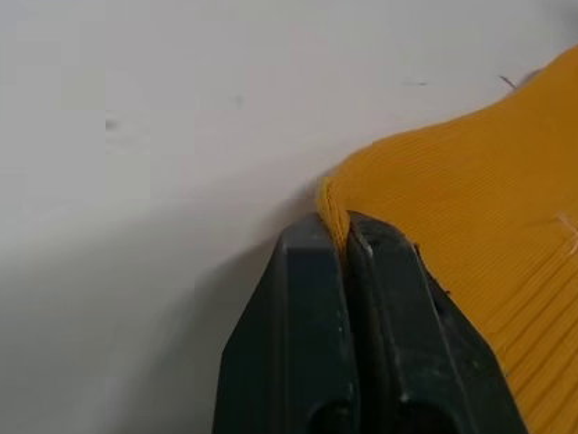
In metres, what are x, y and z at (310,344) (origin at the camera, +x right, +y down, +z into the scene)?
(0.002, 0.014, 0.064)

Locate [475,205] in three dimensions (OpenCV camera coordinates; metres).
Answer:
(0.047, -0.003, 0.138)

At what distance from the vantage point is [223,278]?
0.10 m

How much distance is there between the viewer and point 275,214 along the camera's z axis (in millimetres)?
113

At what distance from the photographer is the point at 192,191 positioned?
108mm

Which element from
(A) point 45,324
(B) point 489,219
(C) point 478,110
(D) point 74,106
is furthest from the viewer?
(C) point 478,110

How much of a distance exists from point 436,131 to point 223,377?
0.330 ft

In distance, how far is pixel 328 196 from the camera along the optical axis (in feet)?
0.36

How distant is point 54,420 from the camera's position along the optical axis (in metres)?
0.08

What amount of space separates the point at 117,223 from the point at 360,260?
0.04 m

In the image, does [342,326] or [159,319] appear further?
[159,319]

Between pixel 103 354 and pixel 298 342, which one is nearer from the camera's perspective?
pixel 298 342

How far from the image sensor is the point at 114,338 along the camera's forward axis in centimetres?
8.8

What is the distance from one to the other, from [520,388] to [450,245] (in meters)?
0.03

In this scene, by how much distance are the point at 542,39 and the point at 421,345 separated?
202mm

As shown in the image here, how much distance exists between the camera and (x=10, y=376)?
3.11 inches

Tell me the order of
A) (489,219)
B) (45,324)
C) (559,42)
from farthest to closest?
(559,42)
(489,219)
(45,324)

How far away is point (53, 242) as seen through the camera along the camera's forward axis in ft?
0.30

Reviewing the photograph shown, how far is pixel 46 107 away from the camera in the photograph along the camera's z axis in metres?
0.10

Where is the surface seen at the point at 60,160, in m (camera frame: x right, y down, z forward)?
(-0.042, -0.010, 0.099)

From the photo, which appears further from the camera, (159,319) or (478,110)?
(478,110)
